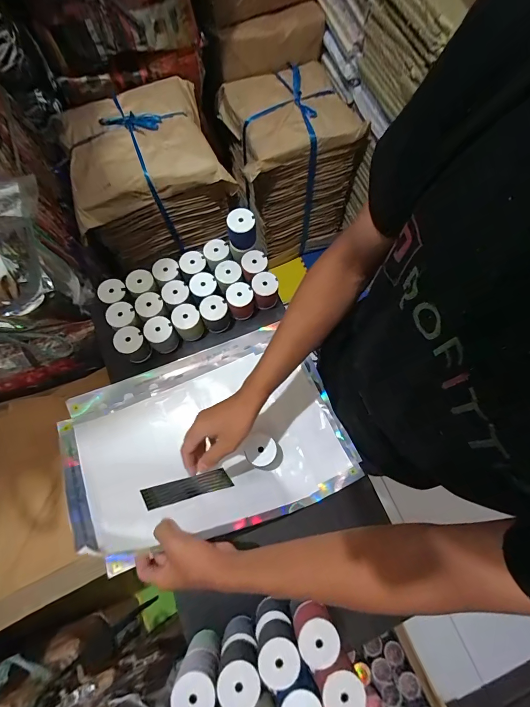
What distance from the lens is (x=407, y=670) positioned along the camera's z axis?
0.969 m

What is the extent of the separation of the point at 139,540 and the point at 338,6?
1.517 m

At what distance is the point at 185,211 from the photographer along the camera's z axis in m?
0.925

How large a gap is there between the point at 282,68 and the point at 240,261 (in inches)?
36.92

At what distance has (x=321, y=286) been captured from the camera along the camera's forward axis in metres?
0.448

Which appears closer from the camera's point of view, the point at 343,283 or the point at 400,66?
the point at 343,283

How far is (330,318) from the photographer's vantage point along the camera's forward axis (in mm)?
463

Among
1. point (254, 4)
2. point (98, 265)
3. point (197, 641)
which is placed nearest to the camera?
point (197, 641)

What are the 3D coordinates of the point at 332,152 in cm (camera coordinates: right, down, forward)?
(22.6, -67.6, 112.3)

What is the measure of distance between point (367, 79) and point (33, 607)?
64.38 inches

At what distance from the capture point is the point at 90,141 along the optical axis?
0.851 meters

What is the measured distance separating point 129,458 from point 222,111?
3.980 ft

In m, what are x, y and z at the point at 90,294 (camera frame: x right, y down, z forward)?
(-0.384, -0.130, 0.734)

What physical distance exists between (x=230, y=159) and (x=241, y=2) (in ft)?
1.503

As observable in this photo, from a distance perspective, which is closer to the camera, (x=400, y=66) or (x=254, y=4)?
(x=400, y=66)

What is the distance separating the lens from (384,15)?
91.3 cm

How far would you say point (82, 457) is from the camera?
0.606 meters

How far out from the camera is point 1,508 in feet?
2.207

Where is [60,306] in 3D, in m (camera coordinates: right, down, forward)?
(-0.424, -0.097, 0.692)

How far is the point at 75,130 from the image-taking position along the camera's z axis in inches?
33.80

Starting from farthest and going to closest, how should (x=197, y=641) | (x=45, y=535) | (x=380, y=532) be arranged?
(x=45, y=535)
(x=197, y=641)
(x=380, y=532)

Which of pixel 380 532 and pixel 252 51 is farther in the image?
pixel 252 51

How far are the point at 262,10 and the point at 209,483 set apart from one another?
1.402 meters
